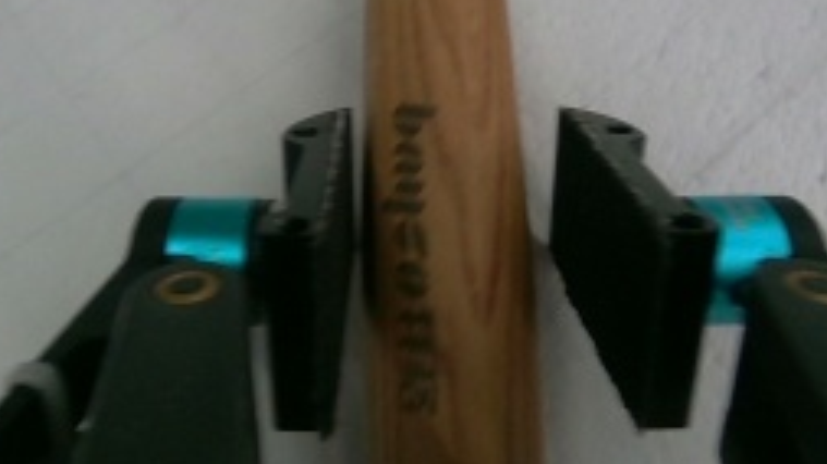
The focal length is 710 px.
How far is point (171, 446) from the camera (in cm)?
4.9
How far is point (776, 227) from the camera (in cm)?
7.4
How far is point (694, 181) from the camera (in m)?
0.11
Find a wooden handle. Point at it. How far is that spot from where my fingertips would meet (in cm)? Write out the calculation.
Where the fingertips would meet: pixel (437, 184), depth ≈ 11.2 cm
Wooden handle: pixel (455, 406), depth ≈ 7.7 cm
Forward = object depth - fingertip depth = 7.7 - 11.2 = -3.5 cm
Right of the fingertips ≈ -0.1 cm
Down from the fingertips ≈ 2.2 cm
Distance = sqrt(forward^2 + right^2 + down^2) = sqrt((-3.5)^2 + (-0.1)^2 + 2.2^2) = 4.1 cm
